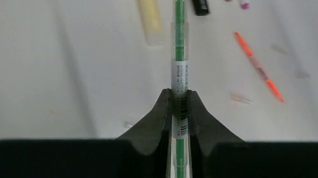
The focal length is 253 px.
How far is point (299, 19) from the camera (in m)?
0.51
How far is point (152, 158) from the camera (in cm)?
6.1
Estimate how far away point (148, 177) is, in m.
0.06
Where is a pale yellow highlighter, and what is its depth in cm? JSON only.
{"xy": [147, 5], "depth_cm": 33.3}
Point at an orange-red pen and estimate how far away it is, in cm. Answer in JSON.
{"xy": [259, 66], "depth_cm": 40.7}
